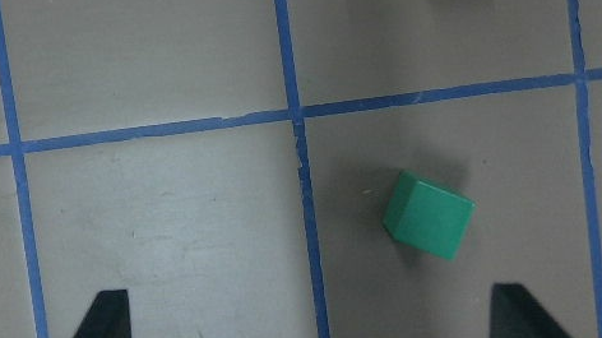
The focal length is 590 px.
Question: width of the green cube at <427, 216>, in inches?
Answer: Best guess: 2.4 inches.

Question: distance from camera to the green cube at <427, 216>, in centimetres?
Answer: Its depth is about 45.4 centimetres.

